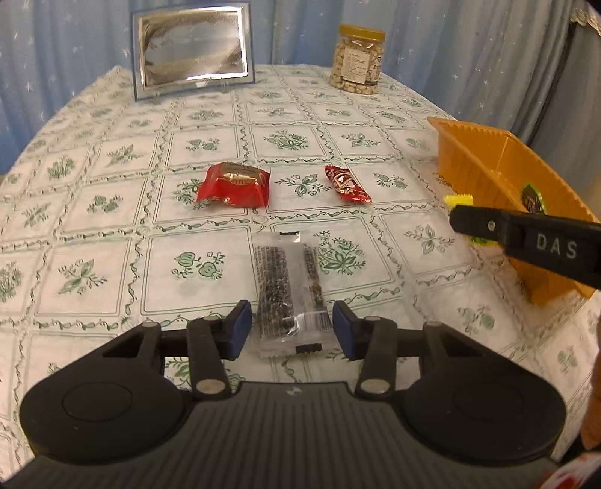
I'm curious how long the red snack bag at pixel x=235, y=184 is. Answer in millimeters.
59 mm.

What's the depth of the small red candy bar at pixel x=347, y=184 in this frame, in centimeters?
25.8 cm.

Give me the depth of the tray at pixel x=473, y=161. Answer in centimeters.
23.6 cm.

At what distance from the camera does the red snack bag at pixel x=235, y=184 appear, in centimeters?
22.9 cm.

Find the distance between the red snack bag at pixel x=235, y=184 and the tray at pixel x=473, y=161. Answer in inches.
9.2 in.

